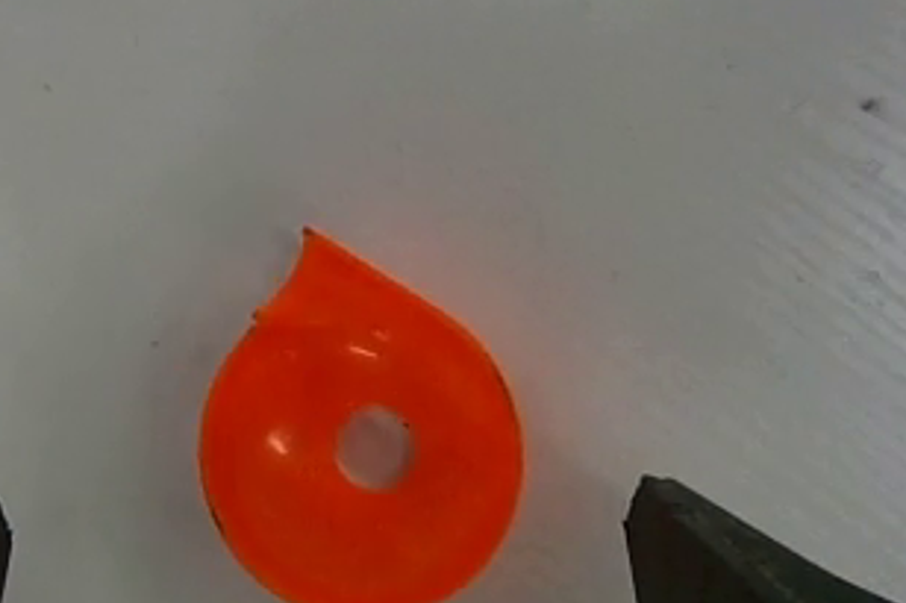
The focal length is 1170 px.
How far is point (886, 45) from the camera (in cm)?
16.5
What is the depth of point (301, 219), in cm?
18.6
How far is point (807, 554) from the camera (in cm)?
16.7
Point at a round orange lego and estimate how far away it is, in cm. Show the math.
Pixel: (360, 466)
Opposite edges: (222, 365), (500, 541)
Apparent size = √((500 - 222)² + (541 - 365)²) = 329 px
True size ≈ 4.7 cm
Depth = focal length · true size / apparent size = 1170 · 4.7 / 329 = 16.7 cm
